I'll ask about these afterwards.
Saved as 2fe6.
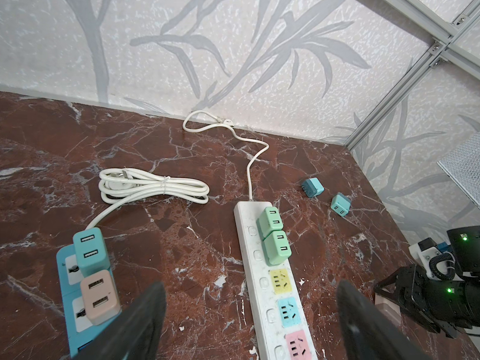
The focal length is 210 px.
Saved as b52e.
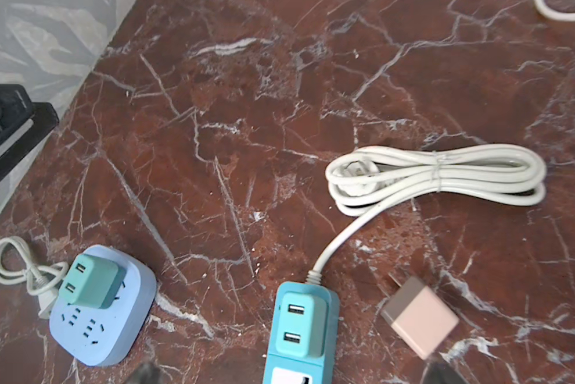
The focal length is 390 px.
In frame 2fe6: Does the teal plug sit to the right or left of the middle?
left
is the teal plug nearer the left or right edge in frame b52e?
left
